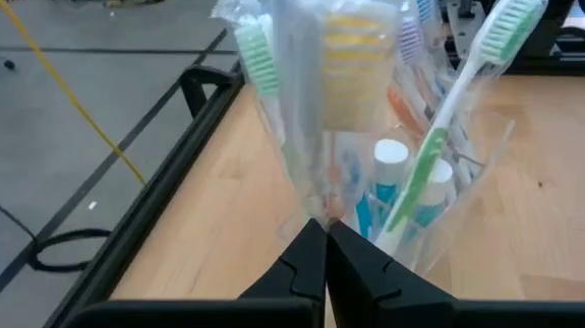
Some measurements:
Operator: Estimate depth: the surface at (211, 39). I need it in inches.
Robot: 107.0
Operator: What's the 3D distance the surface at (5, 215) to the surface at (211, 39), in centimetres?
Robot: 187.0
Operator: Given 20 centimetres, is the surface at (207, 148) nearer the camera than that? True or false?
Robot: false
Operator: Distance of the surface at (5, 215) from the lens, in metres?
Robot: 1.532
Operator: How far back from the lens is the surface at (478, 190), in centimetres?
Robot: 27.8
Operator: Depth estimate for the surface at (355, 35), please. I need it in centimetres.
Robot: 10.9
